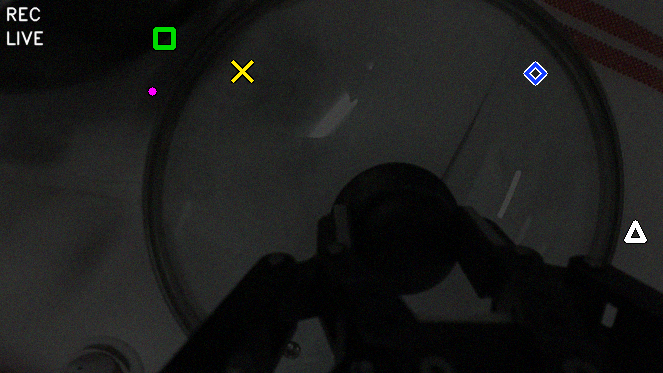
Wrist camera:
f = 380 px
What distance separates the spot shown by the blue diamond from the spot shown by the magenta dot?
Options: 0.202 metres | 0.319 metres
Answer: 0.202 metres
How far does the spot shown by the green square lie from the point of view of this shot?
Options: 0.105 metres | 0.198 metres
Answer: 0.198 metres
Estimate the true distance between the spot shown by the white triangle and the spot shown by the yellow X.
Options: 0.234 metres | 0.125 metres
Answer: 0.234 metres
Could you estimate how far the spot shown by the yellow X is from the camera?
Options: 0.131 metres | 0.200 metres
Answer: 0.200 metres
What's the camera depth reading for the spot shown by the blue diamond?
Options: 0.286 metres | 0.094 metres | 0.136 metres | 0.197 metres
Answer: 0.197 metres
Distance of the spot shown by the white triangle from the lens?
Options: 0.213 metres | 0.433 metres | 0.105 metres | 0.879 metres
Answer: 0.213 metres
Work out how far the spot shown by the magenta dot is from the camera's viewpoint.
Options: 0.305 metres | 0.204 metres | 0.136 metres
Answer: 0.204 metres
